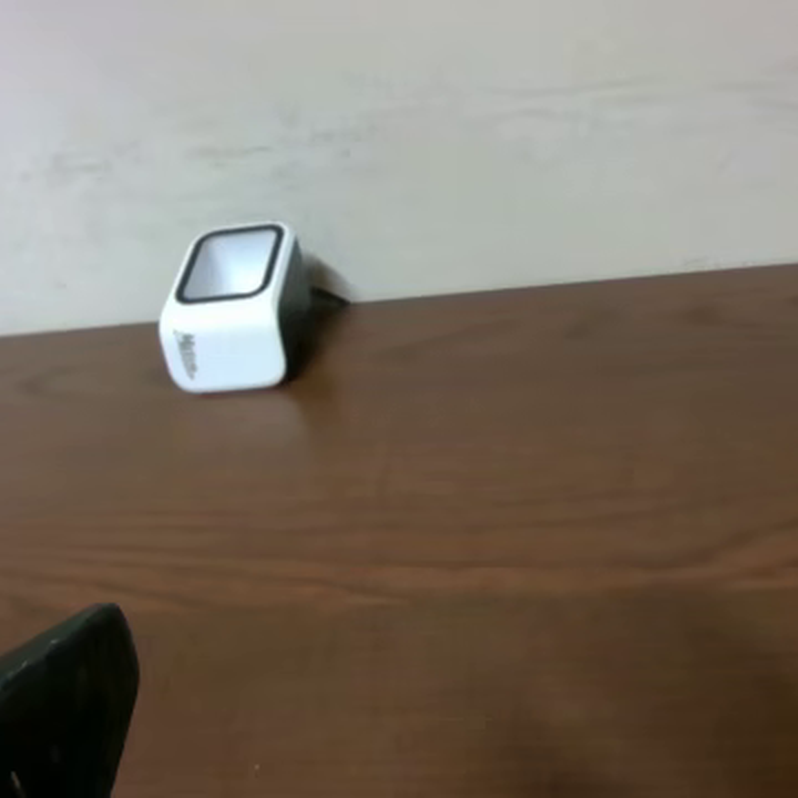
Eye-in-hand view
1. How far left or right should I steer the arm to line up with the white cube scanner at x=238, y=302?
Maybe 16.8 cm to the left.
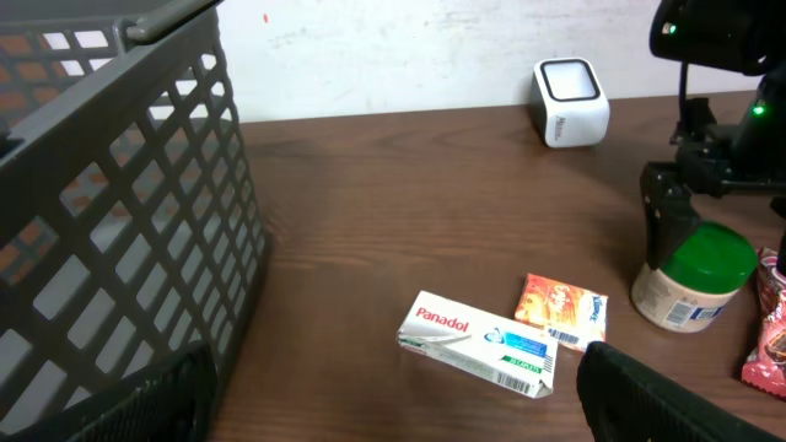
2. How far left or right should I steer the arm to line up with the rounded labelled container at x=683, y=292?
Maybe 23.3 cm to the right.
